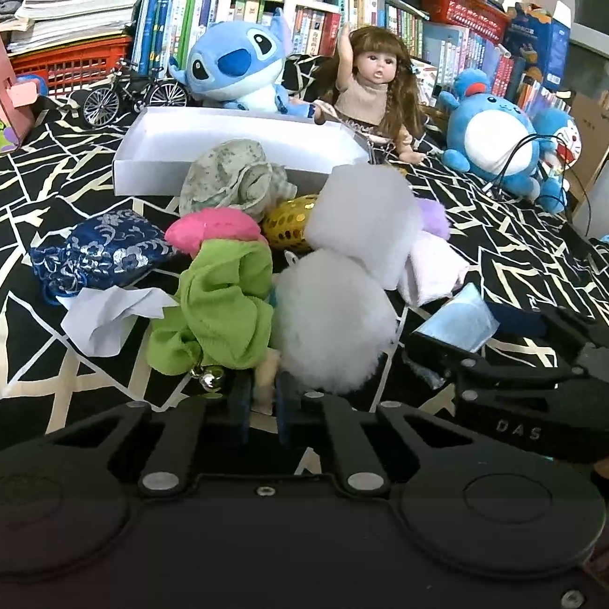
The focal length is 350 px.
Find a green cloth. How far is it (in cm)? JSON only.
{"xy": [221, 305], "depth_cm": 14.7}
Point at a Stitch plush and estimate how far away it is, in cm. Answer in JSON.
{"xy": [235, 61], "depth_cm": 40.0}
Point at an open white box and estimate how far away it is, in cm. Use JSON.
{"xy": [155, 141], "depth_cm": 40.6}
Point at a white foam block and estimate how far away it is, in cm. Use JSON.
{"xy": [361, 216], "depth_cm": 19.4}
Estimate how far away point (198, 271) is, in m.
0.141
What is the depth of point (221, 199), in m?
0.245
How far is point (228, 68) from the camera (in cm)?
40.6
